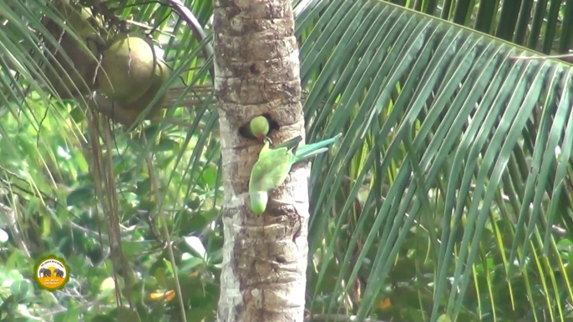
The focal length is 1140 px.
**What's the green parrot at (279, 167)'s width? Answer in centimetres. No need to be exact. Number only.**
11

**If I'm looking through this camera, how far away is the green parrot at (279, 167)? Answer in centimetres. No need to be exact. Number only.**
320

